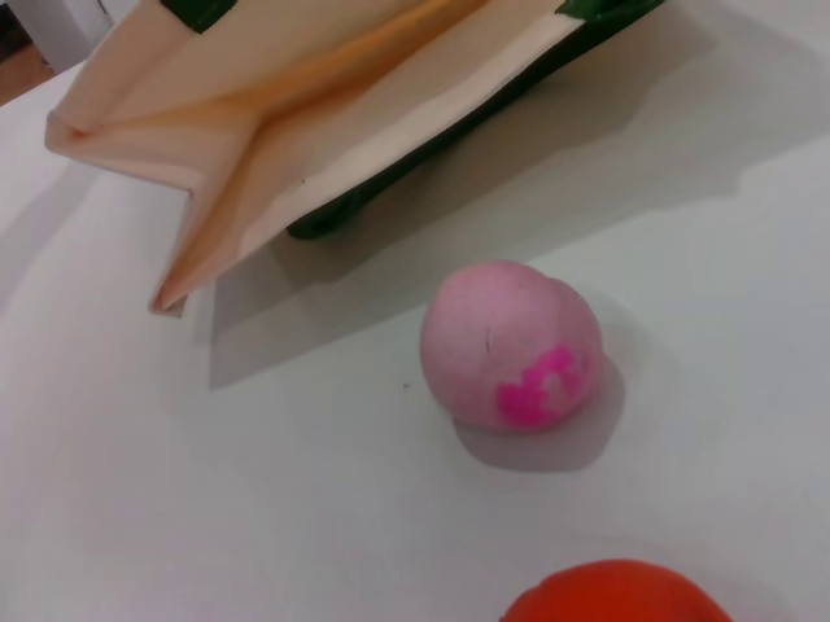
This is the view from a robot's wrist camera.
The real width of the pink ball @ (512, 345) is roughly 0.064 metres.
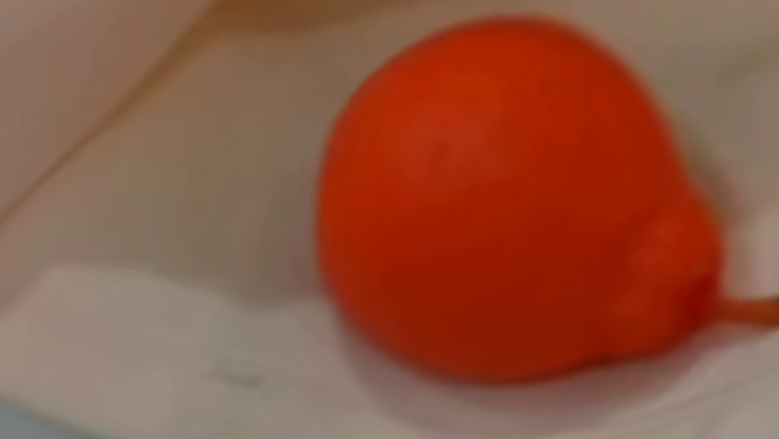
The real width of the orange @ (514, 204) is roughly 0.081 metres.
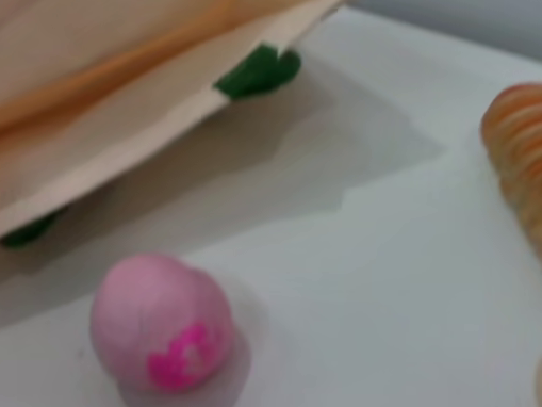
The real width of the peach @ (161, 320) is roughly 0.064 metres.
